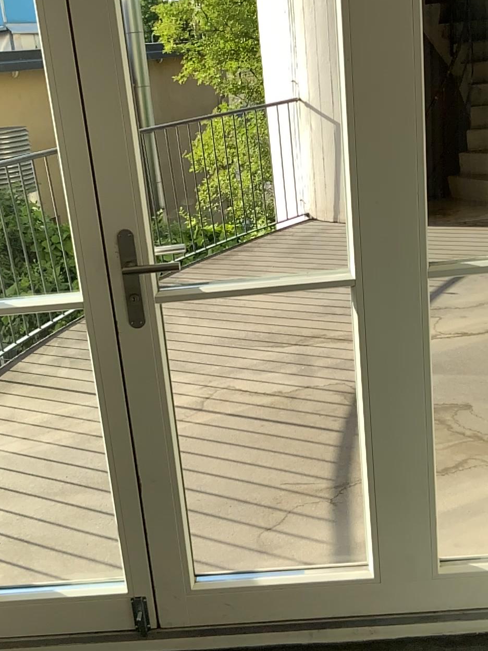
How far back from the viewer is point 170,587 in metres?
2.14

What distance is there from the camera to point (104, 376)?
1.96 metres

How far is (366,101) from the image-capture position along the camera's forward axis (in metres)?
1.76

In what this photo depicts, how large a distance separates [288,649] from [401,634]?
0.29 metres

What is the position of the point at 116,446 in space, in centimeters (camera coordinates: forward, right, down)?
(202, -31, 29)

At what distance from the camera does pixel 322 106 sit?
179 cm

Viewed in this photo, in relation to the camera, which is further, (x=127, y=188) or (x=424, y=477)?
(x=424, y=477)

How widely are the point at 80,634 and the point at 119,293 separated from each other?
94 cm

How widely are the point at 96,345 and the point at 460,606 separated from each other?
113 cm

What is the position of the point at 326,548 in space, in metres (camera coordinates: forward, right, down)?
(2.67, 0.26, 0.71)

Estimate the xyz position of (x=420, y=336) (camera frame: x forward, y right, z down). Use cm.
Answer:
(193, 41, 3)

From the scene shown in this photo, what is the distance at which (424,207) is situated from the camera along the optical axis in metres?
1.91

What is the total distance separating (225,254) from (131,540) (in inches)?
29.8

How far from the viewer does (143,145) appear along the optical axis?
1.84 meters

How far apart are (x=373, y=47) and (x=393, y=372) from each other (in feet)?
2.36

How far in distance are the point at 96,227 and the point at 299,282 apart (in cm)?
47

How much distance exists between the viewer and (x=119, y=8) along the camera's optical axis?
1.71 meters

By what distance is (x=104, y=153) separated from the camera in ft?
5.90

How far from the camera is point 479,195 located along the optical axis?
170 inches
